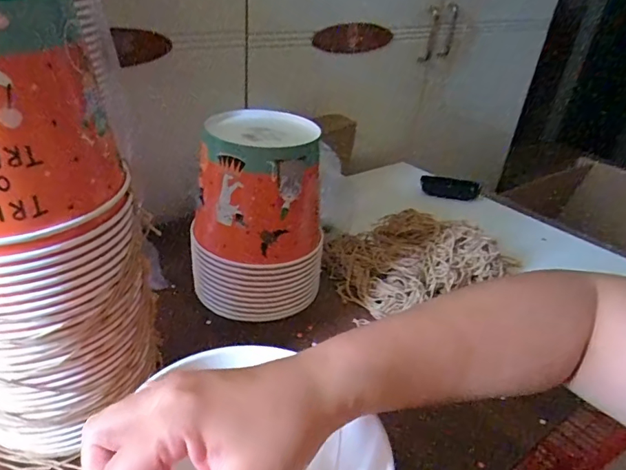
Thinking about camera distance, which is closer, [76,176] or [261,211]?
[76,176]

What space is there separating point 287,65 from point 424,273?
48.2 centimetres

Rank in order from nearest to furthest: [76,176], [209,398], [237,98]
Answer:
[209,398] < [76,176] < [237,98]

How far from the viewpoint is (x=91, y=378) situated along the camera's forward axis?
36.5 centimetres

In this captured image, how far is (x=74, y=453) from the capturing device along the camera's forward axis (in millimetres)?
379

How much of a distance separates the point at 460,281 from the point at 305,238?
9.20 inches

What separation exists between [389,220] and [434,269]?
0.510 ft

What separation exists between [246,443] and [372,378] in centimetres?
7.5

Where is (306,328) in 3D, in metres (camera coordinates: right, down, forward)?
(-0.008, 0.116, 0.565)

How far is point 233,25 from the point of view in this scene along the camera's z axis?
747mm

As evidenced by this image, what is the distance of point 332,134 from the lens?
40.27 inches

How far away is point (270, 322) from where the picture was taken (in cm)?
56.9

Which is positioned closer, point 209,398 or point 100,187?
point 209,398

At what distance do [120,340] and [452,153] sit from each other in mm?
873

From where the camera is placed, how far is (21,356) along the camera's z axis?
12.81 inches

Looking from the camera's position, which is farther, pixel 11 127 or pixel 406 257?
pixel 406 257

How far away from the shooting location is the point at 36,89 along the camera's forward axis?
0.27 metres

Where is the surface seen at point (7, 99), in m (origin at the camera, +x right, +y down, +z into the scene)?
(-0.173, -0.077, 0.258)

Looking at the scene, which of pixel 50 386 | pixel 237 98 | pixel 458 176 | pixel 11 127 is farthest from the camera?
pixel 458 176

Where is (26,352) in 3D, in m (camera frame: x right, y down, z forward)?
(-0.211, 0.087, 0.326)

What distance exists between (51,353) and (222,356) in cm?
13.3

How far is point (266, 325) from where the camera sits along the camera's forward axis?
0.57m

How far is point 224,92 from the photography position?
86.6cm
